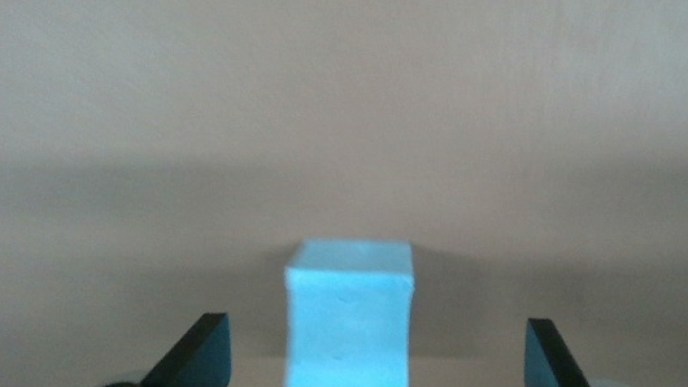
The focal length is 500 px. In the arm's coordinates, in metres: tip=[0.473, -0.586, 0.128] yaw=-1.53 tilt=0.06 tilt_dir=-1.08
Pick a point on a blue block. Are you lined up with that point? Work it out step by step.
Blue block: pixel (348, 316)
Going straight down, the gripper lands at: (380, 277)
Error right in the image: about -0.016 m
Error up in the image: about -0.017 m
Image right, in the arm's axes = (cos(yaw), sin(yaw)) = (cos(-1.53), sin(-1.53)) = (0.041, -0.999)
Image up, in the arm's axes = (-sin(yaw), cos(yaw)) = (0.999, 0.041)
Move = error right * image right + error up * image up = -0.016 * (0.041, -0.999) + (-0.017) * (0.999, 0.041) = (-0.018, 0.015) m
Goal = tip + move = (0.473, -0.586) + (-0.018, 0.015) = (0.455, -0.571) m
Length of the move = sqrt((-0.018)^2 + 0.015^2) = 0.023 m
Lined up (within 0.02 m)? 0.023 >= 0.02, so no
